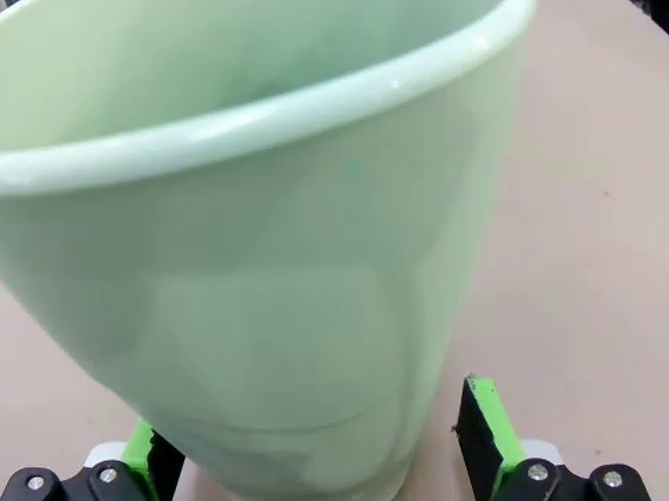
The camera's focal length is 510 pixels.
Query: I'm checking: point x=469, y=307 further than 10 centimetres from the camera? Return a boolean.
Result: true
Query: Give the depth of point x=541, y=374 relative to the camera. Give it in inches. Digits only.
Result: 7.4
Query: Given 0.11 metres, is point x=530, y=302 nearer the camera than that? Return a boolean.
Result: false
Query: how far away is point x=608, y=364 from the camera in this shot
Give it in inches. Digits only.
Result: 7.3
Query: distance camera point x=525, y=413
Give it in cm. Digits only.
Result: 17.7
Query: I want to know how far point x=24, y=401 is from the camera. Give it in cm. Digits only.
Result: 19.4
